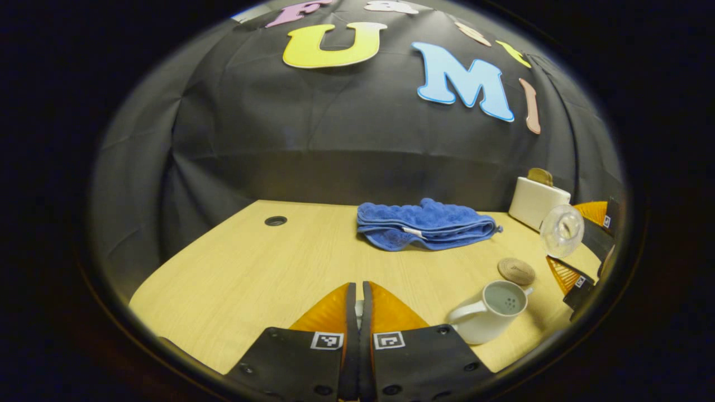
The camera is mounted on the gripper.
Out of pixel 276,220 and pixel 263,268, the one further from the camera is pixel 276,220.
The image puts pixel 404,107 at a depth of 0.42m.
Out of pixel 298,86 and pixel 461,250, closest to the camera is pixel 461,250.
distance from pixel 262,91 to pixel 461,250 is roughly 0.73m
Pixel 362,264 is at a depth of 0.29m.
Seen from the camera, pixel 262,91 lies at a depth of 0.38m.
